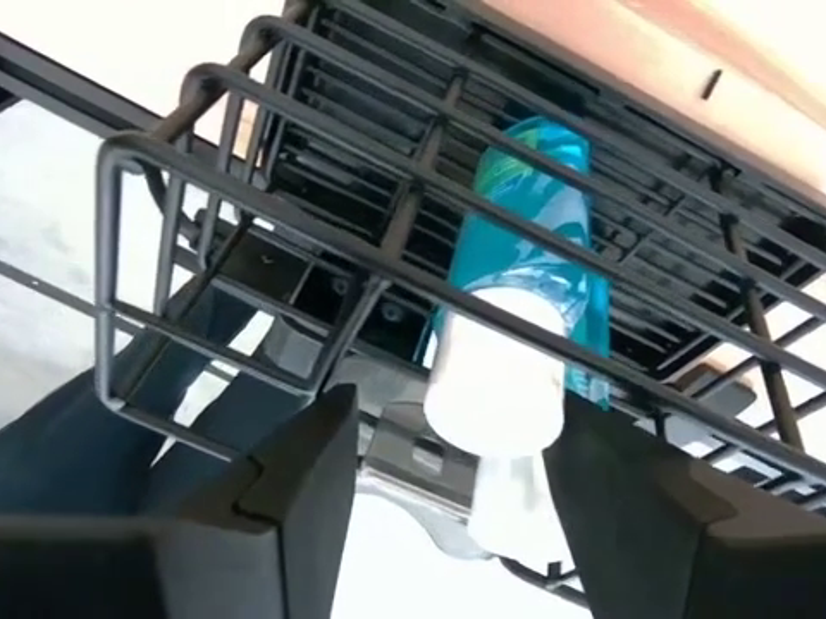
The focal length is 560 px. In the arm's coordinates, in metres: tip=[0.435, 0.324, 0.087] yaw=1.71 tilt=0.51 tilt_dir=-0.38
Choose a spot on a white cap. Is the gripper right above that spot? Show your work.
White cap: pixel (498, 379)
Spot straight below the gripper: (510, 168)
Gap right in the image ≈ 0.007 m, ignoring height (the point only appears left of the landing spot because of the viewpoint)
Gap up in the image ≈ 0.022 m, ignoring height (the point only appears below the landing spot because of the viewpoint)
Image right, in the arm's axes = (cos(yaw), sin(yaw)) = (cos(1.71), sin(1.71)) = (-0.139, 0.990)
Image up, in the arm's axes = (-sin(yaw), cos(yaw)) = (-0.990, -0.139)
Move = gap right * image right + gap up * image up = 0.007 * (-0.139, 0.990) + 0.022 * (-0.990, -0.139) = (-0.023, 0.004) m
New position = tip + move = (0.435, 0.324) + (-0.023, 0.004) = (0.412, 0.328) m
Length of the move = sqrt((-0.023)^2 + 0.004^2) = 0.023 m
Lined up (within 0.02 m)? 0.023 >= 0.02, so no
